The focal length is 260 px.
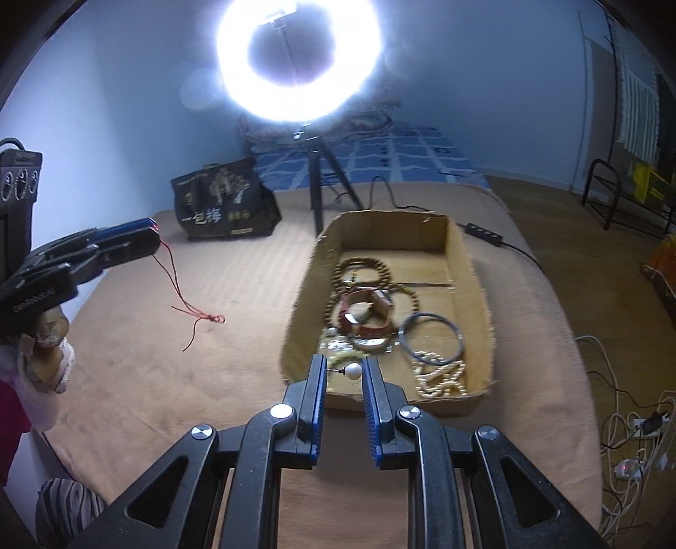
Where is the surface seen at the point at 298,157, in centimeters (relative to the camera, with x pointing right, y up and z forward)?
(-16.3, 53.3, 91.2)

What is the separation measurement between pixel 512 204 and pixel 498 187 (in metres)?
0.222

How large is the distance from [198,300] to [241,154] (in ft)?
3.510

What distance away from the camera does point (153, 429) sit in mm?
219

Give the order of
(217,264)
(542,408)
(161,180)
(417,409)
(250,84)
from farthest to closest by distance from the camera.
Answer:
1. (161,180)
2. (217,264)
3. (250,84)
4. (542,408)
5. (417,409)

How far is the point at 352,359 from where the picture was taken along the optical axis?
25.9 cm

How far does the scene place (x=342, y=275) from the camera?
13.65 inches

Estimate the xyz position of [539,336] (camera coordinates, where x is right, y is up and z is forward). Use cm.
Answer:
(24.2, -5.3, 24.5)

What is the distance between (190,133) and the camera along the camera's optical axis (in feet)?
2.443

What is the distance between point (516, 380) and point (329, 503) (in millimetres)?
218

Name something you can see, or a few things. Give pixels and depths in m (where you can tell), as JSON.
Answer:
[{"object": "red-brown bangle", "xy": [366, 315]}, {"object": "dark thin bangle", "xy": [431, 338]}, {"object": "open cardboard box", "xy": [302, 296], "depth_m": 0.259}, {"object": "pearl string", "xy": [440, 374]}, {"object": "pearl earring", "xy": [354, 370], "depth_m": 0.143}, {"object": "tan bed", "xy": [211, 296], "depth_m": 0.371}]

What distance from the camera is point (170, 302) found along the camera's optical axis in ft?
1.229

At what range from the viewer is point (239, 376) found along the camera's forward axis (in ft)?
0.877

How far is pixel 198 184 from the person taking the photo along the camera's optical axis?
1.450ft

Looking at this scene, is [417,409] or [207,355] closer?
[417,409]

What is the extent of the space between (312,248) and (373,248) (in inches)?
4.14

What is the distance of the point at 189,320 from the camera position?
0.339 metres

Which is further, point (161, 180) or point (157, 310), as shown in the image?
point (161, 180)
